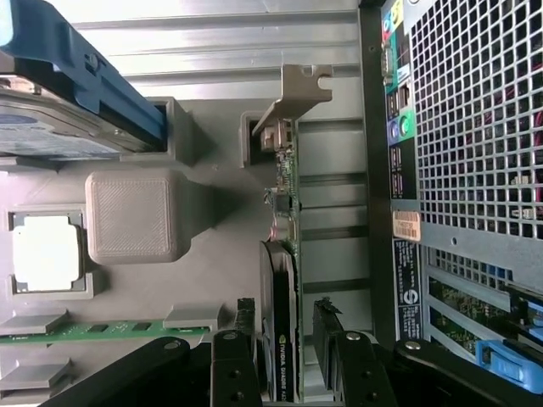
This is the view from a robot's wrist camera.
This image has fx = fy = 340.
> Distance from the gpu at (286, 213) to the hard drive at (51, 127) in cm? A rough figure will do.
11
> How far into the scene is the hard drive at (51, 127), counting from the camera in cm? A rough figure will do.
13
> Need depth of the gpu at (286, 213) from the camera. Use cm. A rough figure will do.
17
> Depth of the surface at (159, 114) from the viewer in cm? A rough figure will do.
19
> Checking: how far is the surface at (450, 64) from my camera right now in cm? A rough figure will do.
16
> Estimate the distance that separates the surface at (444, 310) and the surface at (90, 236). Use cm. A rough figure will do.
20
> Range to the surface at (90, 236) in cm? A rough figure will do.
10
